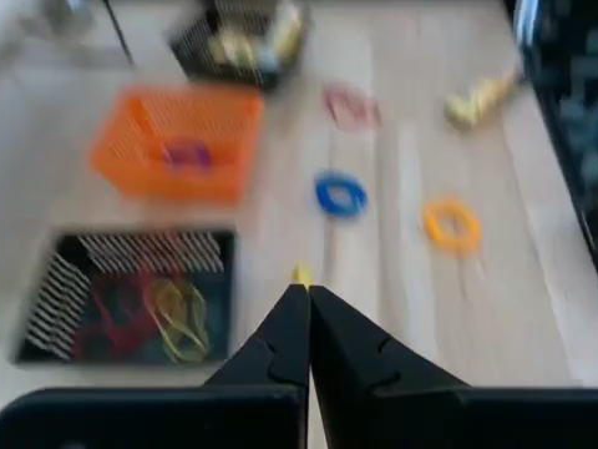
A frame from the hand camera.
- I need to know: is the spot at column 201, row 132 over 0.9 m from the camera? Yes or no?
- No.
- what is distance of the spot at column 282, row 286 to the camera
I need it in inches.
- 14.2 in.
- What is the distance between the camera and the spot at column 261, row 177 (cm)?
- 43.0 cm.
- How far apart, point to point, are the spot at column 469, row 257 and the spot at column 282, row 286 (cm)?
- 17.2 cm.
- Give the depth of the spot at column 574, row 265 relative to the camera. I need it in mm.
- 377 mm.
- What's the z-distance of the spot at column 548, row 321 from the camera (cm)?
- 34.7 cm.
